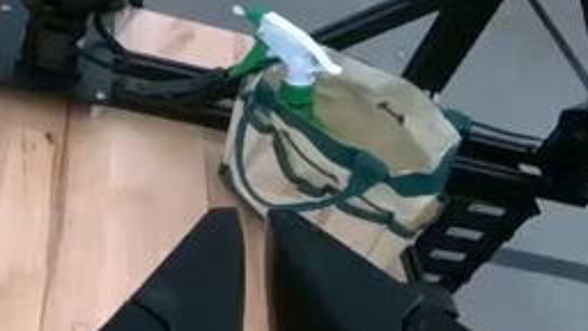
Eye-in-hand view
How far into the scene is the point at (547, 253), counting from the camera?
2.335 meters
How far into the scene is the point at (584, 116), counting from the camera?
0.877 meters
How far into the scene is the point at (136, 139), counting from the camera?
0.706 meters
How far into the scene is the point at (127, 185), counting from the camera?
0.661 meters
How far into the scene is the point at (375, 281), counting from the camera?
0.083 meters
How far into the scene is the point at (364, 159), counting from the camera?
0.583 meters
